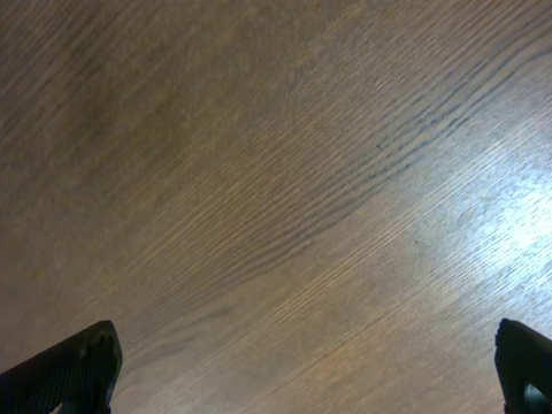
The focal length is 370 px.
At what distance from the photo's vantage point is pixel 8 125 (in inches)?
9.64

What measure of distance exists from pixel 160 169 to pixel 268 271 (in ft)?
0.33

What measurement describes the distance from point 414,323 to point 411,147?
129 millimetres

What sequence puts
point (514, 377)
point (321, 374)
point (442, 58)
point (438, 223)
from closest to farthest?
point (514, 377)
point (442, 58)
point (438, 223)
point (321, 374)

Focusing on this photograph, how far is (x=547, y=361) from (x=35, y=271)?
0.30 metres

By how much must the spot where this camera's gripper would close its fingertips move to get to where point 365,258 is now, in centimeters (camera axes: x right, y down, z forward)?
(5.6, 0.1, 16.1)

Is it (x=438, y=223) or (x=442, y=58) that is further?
(x=438, y=223)

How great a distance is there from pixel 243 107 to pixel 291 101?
1.19 inches

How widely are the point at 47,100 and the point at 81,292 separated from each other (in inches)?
5.21

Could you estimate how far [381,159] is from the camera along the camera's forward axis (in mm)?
237

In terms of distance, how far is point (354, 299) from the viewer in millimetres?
265

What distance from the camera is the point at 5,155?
0.25 m

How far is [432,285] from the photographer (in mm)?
259

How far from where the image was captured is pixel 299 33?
0.22 meters

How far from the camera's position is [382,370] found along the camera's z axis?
0.28m

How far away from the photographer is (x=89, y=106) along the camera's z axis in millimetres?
239

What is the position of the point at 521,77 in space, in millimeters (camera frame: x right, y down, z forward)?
(151, -80, 218)

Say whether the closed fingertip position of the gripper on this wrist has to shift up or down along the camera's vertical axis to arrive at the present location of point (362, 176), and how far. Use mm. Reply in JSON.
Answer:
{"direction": "up", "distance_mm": 54}

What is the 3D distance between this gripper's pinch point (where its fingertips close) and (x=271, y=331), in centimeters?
18.9

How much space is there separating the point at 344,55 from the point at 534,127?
12.9cm

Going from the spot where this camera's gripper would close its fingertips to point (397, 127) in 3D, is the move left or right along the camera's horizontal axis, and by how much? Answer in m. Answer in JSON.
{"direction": "right", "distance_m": 0.071}

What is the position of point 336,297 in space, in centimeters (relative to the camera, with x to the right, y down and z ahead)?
(4.4, 6.4, 26.5)

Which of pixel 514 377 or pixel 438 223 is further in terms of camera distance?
pixel 438 223

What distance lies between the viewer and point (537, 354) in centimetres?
7.2

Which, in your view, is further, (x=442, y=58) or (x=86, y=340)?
(x=442, y=58)

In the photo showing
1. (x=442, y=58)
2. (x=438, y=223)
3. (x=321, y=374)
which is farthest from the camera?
(x=321, y=374)

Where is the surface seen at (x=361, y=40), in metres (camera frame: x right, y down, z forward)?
(0.051, -0.099, 0.219)
